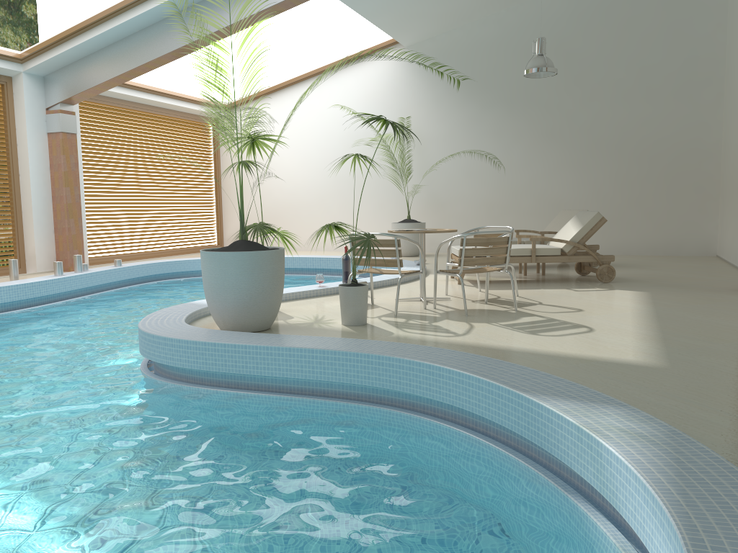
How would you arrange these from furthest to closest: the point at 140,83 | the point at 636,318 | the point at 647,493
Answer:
the point at 140,83
the point at 636,318
the point at 647,493

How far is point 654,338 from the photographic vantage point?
4.53 m

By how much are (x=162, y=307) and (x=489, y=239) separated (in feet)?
14.4

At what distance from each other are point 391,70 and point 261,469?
11.3 m

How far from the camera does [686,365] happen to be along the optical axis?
3.78 meters

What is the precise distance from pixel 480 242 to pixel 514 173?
7105 mm

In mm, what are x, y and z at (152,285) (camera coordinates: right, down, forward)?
(-3517, 146, 10380)

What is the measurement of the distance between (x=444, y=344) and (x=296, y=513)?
6.92 feet

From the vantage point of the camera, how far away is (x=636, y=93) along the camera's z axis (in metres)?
11.4

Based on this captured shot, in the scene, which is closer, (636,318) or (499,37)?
(636,318)

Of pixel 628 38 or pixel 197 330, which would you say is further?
pixel 628 38

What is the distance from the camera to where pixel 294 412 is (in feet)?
12.6

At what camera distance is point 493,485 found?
279 centimetres

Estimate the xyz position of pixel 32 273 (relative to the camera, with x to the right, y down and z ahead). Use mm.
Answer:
(-5195, -39, 9855)

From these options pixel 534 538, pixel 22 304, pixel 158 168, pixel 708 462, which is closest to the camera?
pixel 708 462

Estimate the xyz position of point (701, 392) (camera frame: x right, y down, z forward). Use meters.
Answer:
(1.68, 0.59, 3.24)

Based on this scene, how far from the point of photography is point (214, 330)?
469cm

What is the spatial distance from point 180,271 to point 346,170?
168 inches

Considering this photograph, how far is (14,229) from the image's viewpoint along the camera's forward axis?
388 inches

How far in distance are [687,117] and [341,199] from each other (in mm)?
6759

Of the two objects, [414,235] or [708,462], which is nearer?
[708,462]

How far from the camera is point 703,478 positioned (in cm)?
205

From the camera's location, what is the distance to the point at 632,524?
2.14 metres
